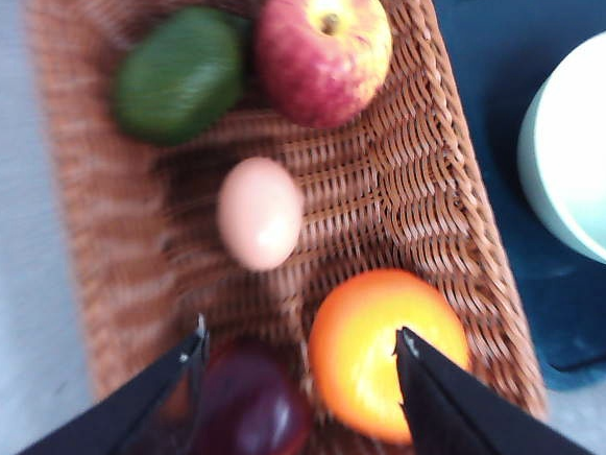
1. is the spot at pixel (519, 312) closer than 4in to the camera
no
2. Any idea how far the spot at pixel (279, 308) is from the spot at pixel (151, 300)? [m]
0.071m
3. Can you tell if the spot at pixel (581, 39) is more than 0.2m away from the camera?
yes
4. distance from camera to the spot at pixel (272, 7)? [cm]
22.8cm
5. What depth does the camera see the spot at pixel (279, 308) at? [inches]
10.7in
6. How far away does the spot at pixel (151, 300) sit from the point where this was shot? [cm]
24.3cm
